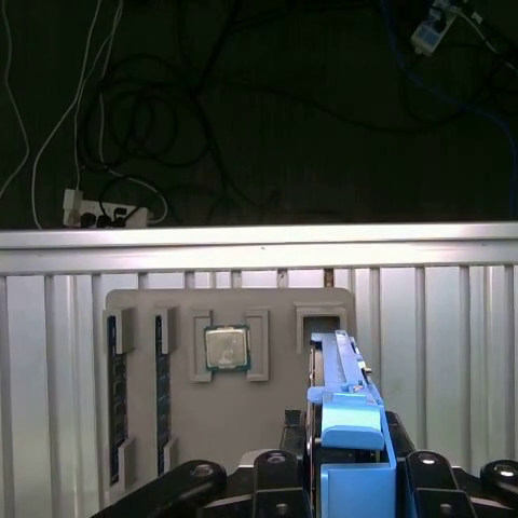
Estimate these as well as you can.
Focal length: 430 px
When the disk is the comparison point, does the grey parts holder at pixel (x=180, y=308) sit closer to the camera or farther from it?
farther

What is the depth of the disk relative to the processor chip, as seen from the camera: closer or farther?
closer

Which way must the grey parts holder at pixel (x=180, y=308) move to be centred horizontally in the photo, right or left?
right

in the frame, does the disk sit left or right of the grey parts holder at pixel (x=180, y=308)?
right

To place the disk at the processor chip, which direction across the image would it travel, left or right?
left

